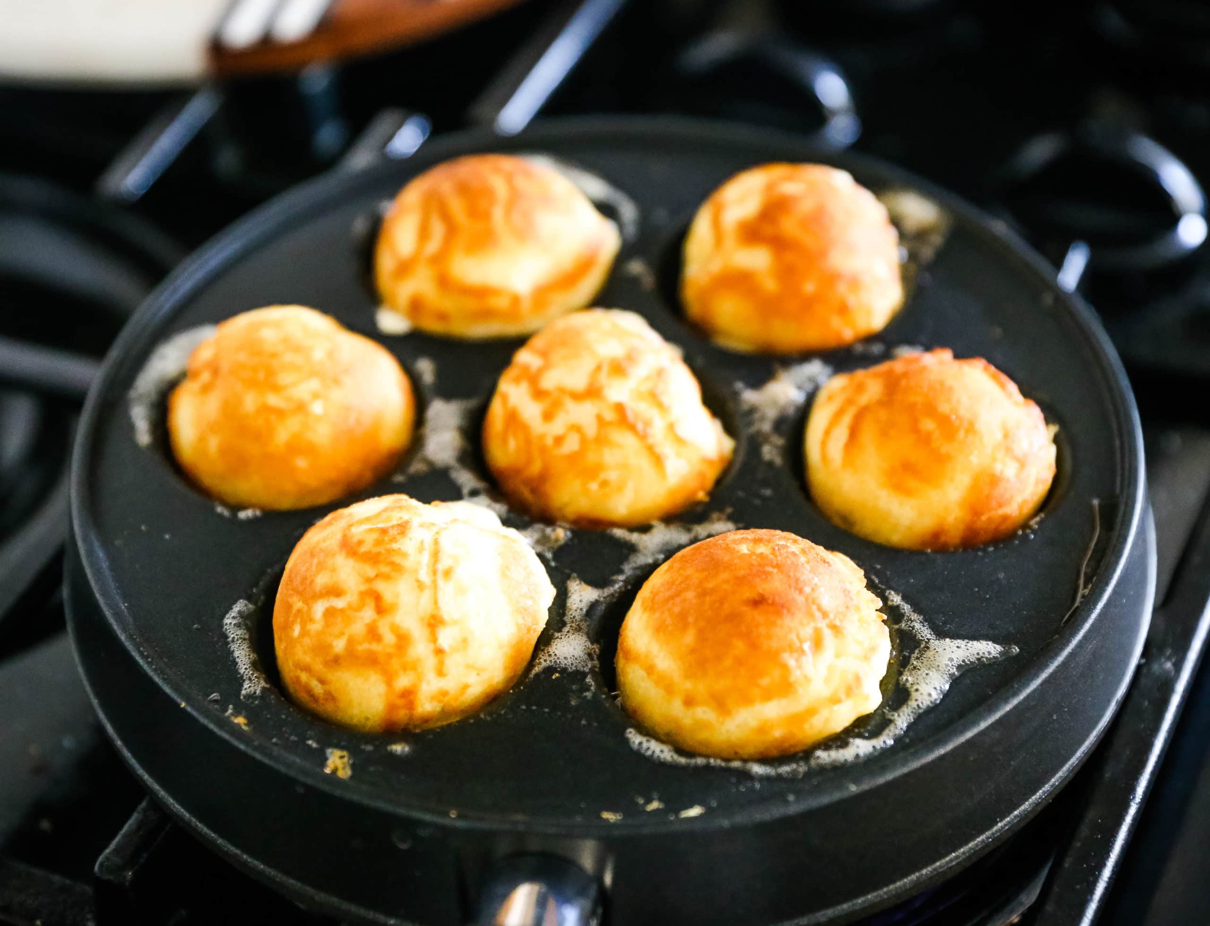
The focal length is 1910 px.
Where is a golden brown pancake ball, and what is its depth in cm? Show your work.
Location: (407, 614)
Edges: (276, 648), (549, 580)
Size in the image = √((549 - 276)² + (648 - 580)²) = 281 px
Real size ≈ 5.1 cm
Depth = focal length · real size / size in the image = 1910 · 5.1 / 281 = 34.7 cm
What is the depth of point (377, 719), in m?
0.342
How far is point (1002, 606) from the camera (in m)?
0.354
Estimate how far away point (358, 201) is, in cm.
44.7
